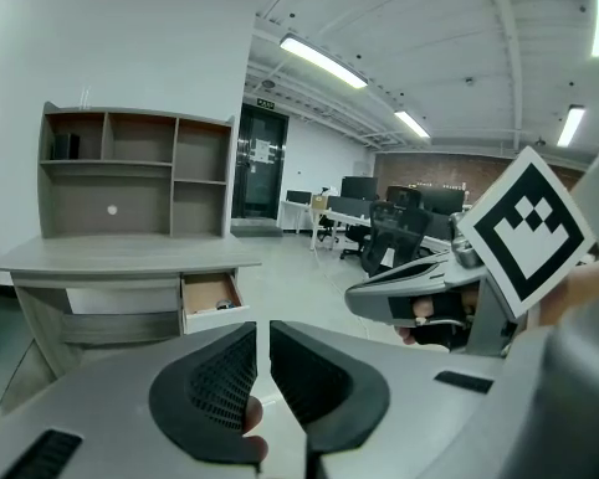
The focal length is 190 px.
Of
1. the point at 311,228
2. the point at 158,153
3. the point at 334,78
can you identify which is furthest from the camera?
the point at 311,228

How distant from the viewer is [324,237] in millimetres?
4069

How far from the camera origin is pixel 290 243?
11.445 ft

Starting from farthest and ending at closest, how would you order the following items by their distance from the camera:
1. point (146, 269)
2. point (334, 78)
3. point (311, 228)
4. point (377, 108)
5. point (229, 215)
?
point (311, 228) → point (377, 108) → point (334, 78) → point (229, 215) → point (146, 269)

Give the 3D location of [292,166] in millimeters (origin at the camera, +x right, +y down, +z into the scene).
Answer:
(-117, -1589, 3930)

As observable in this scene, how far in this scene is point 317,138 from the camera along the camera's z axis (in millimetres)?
4077

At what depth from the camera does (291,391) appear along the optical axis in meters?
0.090

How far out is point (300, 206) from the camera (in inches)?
134.77

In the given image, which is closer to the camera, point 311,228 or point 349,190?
point 349,190

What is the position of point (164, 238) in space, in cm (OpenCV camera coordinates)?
(-58.5, 0.1, 68.4)

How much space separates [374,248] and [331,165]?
11.212 feet

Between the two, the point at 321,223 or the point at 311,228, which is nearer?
the point at 321,223

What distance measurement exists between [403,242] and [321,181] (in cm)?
327.8

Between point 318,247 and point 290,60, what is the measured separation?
307.4cm

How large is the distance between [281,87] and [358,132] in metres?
2.425

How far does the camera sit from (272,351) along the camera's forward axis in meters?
0.103

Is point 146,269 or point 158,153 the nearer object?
point 146,269

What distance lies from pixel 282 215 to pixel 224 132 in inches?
127.81

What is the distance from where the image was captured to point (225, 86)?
74.8 cm

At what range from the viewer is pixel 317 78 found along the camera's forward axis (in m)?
2.390

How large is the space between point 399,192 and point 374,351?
155.8 cm

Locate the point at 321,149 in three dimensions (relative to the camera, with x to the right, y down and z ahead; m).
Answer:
(0.566, -2.124, 4.212)

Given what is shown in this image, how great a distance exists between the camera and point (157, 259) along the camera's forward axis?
49.1cm
